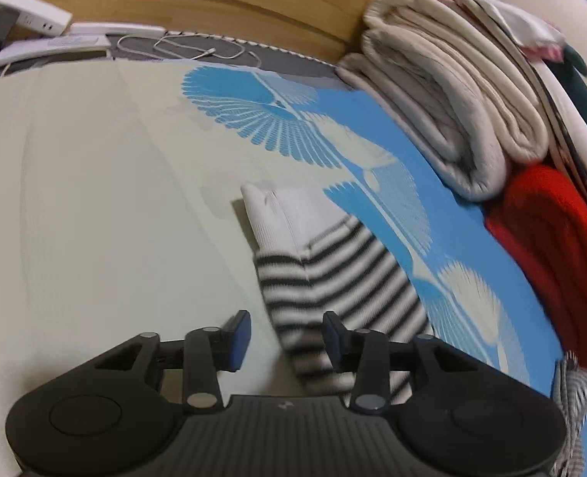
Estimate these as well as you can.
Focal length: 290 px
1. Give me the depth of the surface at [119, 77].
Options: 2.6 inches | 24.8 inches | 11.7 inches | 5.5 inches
11.7 inches
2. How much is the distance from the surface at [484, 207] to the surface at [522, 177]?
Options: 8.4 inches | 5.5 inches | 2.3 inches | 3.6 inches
5.5 inches
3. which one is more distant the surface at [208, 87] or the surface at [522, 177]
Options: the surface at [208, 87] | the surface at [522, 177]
the surface at [522, 177]
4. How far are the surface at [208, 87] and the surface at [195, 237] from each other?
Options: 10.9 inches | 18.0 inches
10.9 inches
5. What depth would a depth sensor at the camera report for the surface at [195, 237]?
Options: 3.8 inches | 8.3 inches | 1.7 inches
8.3 inches
